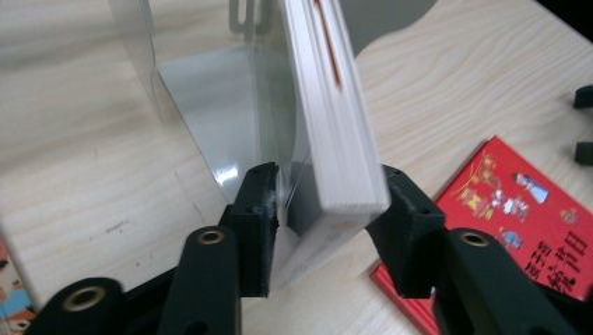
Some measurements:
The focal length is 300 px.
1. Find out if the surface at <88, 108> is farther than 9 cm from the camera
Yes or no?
Yes.
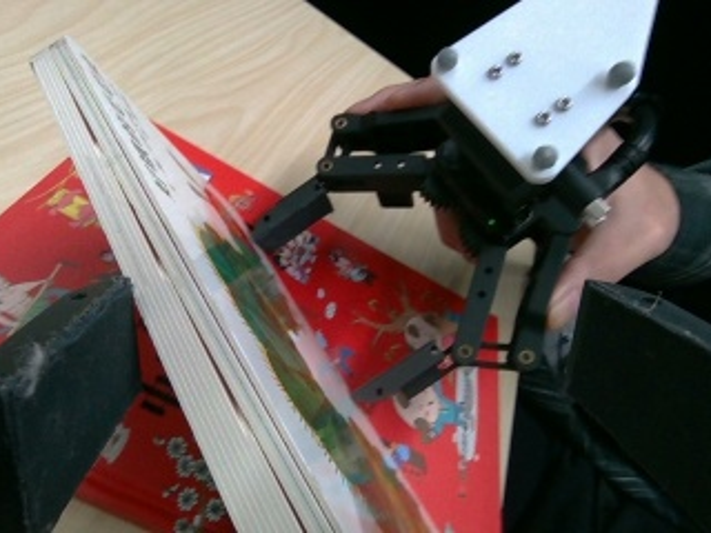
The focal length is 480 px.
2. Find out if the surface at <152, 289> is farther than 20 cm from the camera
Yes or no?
No.
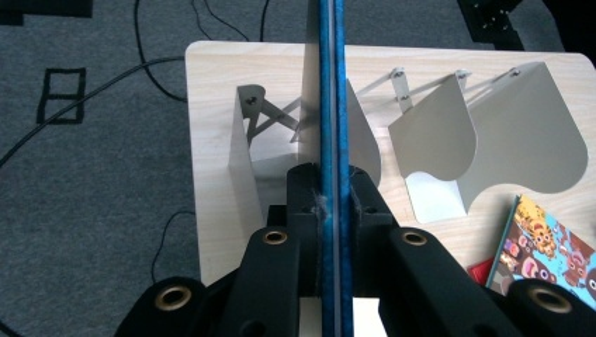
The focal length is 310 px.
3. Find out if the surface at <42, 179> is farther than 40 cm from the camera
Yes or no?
Yes.
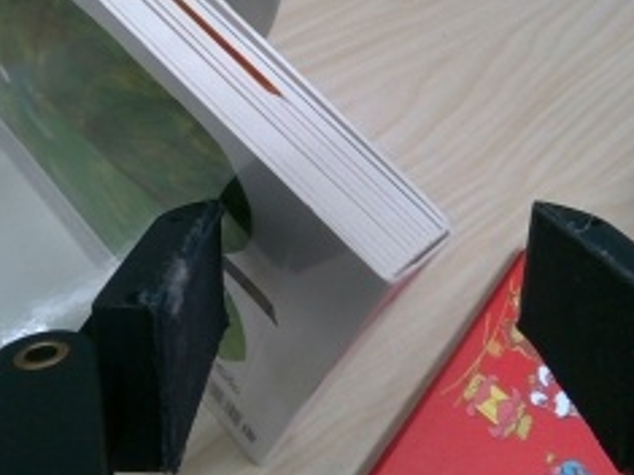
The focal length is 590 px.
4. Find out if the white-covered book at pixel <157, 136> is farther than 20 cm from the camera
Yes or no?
No.
